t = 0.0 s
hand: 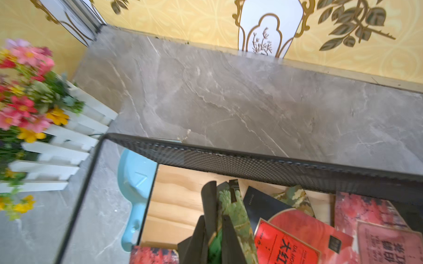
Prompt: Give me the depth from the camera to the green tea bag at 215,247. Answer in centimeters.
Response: 6.8 cm

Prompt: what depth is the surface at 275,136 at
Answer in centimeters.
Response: 34.8 cm

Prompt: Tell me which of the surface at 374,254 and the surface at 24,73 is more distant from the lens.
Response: The surface at 24,73

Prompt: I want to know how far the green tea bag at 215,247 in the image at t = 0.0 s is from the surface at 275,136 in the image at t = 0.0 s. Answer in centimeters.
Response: 31.5 cm

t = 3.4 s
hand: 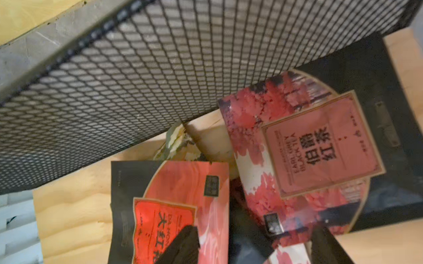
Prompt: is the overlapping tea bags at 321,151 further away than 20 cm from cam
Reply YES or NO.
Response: NO

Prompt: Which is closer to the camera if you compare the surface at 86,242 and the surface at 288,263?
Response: The surface at 288,263

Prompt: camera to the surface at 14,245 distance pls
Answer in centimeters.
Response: 43.4 cm

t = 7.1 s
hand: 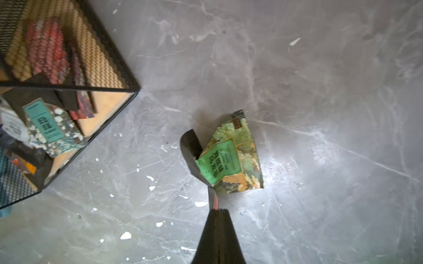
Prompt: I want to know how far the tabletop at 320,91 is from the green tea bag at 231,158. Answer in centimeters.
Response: 9.4 cm

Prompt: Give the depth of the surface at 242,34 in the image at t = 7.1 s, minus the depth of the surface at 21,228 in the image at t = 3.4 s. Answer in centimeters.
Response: -30.8 cm

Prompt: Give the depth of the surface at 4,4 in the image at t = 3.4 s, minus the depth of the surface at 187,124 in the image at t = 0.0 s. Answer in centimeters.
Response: 7.9 cm

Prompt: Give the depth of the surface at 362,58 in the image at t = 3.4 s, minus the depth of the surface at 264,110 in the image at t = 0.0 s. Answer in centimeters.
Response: -27.2 cm

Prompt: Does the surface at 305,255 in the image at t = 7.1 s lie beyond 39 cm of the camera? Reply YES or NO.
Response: NO

